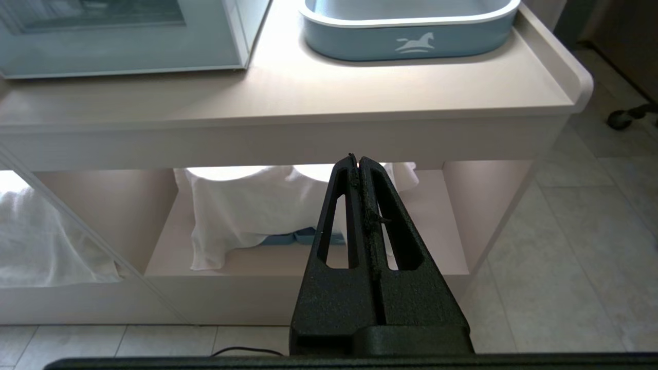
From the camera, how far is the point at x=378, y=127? 0.453 m
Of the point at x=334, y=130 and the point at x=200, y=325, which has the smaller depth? the point at x=334, y=130
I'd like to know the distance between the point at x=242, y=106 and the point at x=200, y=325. 0.948 m
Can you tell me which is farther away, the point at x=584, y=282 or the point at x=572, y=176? the point at x=572, y=176
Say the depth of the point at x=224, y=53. 0.476 m
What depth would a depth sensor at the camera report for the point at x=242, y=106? 0.456 m
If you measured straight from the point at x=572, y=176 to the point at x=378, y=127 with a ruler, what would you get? 1.397 m
